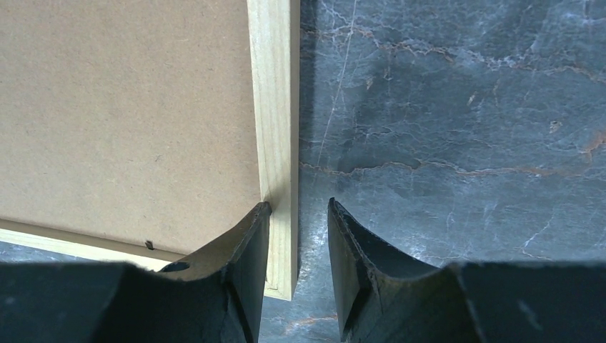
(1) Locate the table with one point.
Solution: (444, 108)
